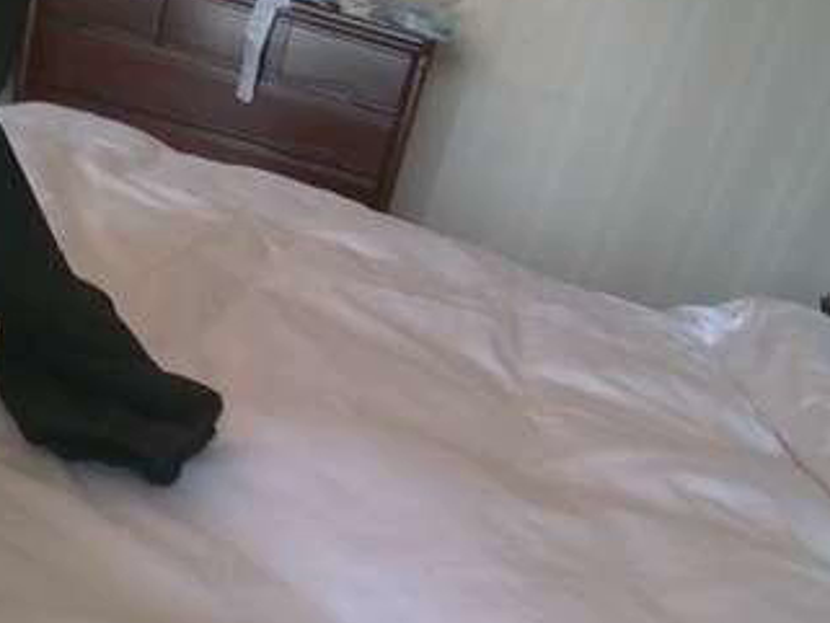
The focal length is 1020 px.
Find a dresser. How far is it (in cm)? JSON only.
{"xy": [133, 37], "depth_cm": 290.7}
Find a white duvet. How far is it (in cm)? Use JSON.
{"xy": [495, 489], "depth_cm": 67.0}
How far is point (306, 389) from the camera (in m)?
0.75
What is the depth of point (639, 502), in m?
0.73
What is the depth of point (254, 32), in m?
2.83
